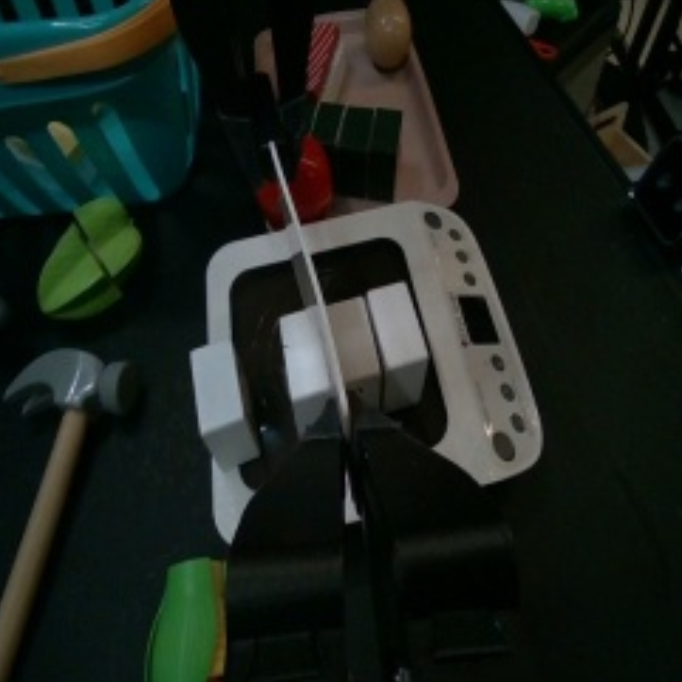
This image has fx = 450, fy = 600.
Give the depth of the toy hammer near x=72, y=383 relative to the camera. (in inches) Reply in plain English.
Seen from the camera, the toy hammer near x=72, y=383 lies at a depth of 10.4 in.
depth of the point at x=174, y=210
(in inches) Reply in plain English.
The distance between the lens and the point at x=174, y=210 is 13.8 in.
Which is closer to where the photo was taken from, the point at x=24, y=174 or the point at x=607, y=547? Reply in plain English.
Between the point at x=24, y=174 and the point at x=607, y=547, the lens is nearest to the point at x=607, y=547.
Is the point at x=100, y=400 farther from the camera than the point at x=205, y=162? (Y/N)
N
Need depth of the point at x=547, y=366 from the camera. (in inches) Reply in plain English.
The camera sees the point at x=547, y=366 at a depth of 11.2 in.
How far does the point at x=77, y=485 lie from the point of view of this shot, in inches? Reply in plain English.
Seen from the camera, the point at x=77, y=485 lies at a depth of 10.2 in.
